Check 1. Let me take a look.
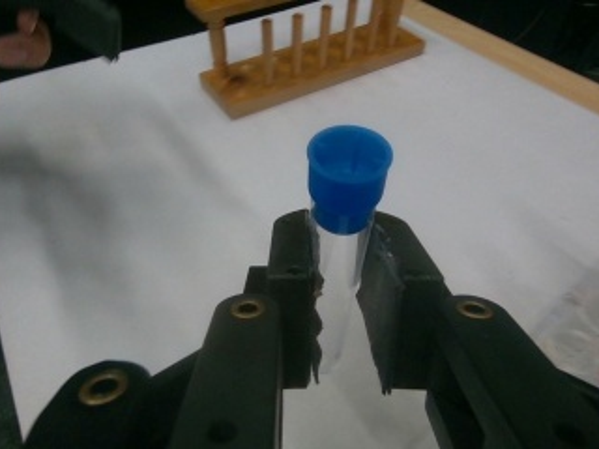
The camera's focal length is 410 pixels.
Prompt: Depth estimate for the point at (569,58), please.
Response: 1443 mm

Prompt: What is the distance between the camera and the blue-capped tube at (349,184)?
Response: 63 mm

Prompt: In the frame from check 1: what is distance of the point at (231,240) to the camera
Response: 276 mm

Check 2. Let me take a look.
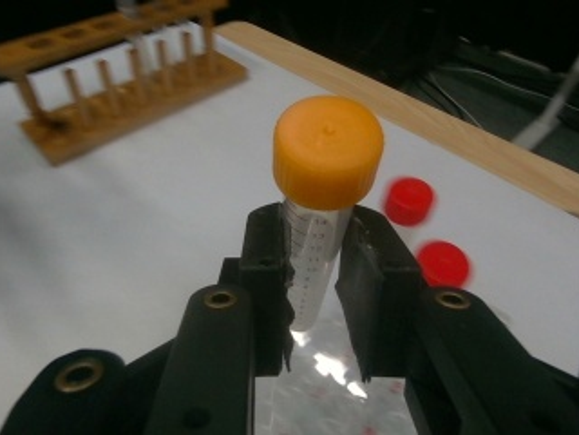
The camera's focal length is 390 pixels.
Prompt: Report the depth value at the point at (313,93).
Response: 459 mm

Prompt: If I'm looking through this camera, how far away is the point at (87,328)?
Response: 248 mm

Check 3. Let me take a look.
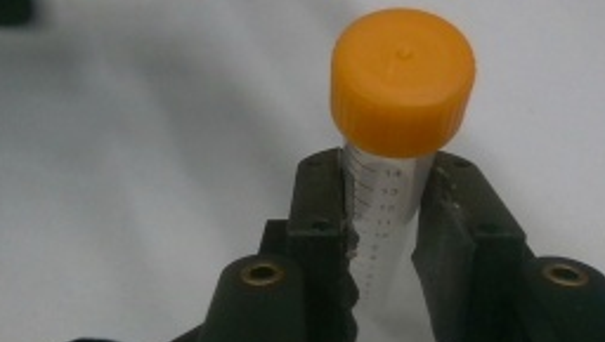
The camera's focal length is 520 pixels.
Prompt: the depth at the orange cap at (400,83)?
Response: 55 mm

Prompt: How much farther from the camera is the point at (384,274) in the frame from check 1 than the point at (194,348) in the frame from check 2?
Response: 24 mm

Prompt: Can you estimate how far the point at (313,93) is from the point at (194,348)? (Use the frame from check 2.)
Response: 434 mm

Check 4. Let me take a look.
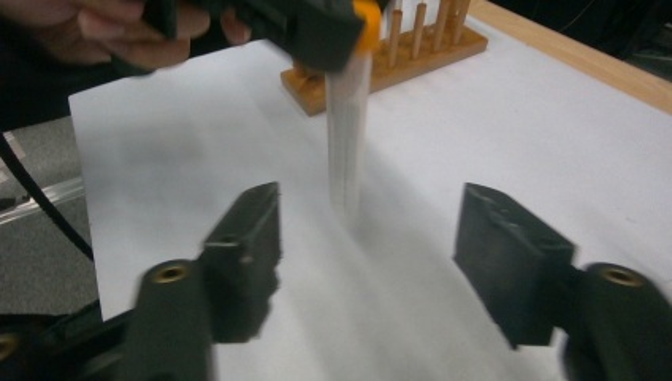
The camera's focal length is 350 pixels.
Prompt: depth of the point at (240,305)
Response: 73 mm

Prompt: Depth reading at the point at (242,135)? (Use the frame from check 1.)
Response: 352 mm

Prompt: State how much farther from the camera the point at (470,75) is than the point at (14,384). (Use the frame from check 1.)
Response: 215 mm

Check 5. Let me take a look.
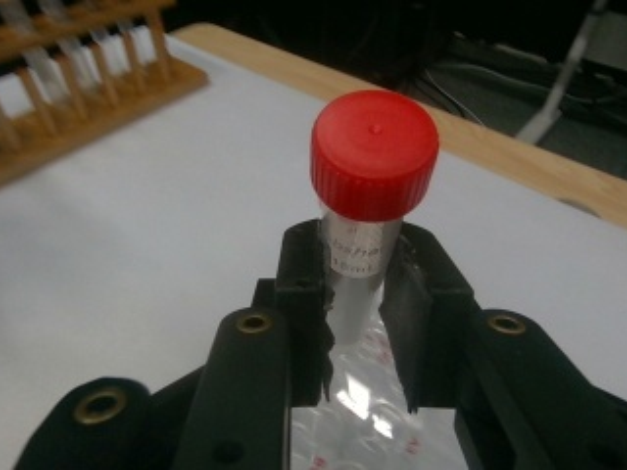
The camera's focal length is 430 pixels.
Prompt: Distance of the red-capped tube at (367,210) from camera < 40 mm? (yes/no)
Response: No

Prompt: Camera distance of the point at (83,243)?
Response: 299 mm

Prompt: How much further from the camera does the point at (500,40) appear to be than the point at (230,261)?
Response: 1644 mm

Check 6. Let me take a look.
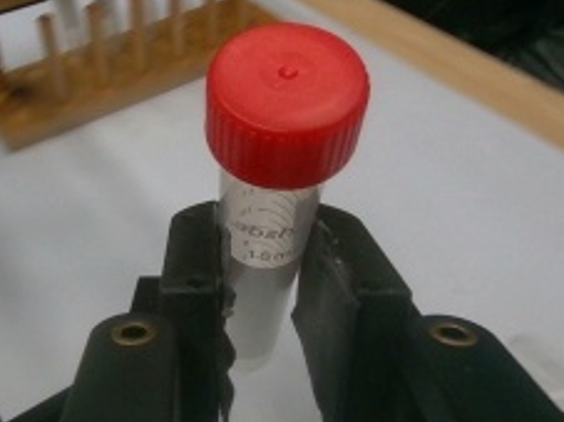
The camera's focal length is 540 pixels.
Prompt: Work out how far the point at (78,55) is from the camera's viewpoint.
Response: 375 mm

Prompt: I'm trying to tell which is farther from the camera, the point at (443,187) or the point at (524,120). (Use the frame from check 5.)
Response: The point at (524,120)

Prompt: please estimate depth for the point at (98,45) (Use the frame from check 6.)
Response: 335 mm

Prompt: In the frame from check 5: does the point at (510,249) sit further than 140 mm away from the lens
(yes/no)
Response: Yes

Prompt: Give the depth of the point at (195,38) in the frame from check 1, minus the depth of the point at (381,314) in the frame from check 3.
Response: 276 mm

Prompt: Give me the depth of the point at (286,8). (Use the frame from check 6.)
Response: 487 mm

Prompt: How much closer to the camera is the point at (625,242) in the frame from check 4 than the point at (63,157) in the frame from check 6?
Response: 84 mm

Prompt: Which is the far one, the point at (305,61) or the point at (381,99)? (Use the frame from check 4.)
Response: The point at (381,99)

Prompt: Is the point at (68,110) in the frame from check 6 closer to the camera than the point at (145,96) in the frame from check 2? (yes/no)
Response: Yes

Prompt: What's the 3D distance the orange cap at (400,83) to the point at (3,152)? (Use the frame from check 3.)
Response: 244 mm

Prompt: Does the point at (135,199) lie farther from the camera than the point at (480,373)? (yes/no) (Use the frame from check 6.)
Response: Yes

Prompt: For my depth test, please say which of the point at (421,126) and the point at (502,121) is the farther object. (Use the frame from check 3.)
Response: The point at (502,121)

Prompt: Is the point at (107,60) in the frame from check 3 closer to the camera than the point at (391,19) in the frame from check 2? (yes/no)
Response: Yes

